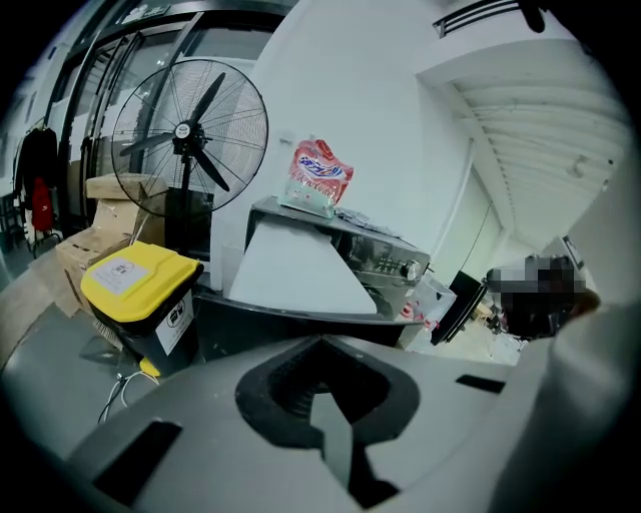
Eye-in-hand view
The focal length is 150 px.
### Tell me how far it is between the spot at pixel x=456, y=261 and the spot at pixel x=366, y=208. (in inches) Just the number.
76.7

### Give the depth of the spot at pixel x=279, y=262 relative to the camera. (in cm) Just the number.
21.1

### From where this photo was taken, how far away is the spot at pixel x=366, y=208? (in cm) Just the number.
118.5

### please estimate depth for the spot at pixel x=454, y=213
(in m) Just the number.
1.447

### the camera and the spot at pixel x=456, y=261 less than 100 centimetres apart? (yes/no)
No

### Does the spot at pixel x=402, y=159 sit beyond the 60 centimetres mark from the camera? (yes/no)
Yes

